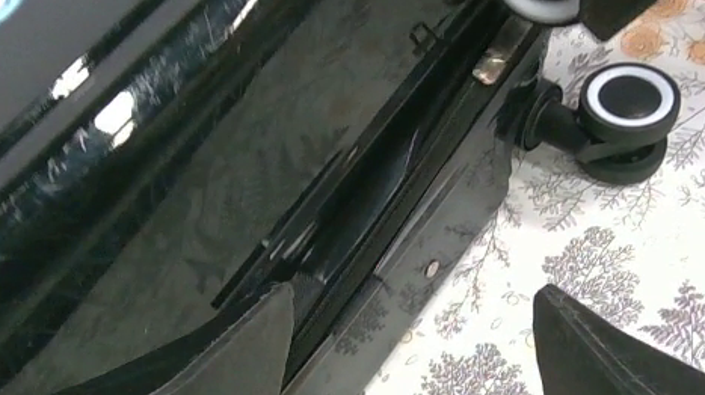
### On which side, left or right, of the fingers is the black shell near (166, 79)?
Pretty sure it's left.

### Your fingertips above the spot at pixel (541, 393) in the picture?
Yes.

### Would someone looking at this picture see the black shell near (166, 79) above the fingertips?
Yes.

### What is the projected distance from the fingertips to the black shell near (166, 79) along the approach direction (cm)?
4.3 centimeters.

